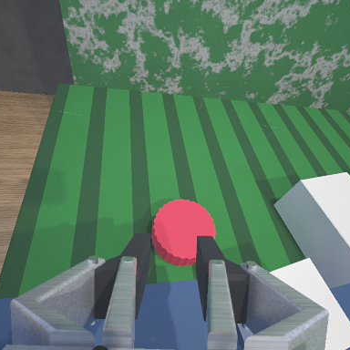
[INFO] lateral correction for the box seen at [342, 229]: right
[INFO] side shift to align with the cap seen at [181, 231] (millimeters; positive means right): 6
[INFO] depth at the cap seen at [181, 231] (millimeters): 196
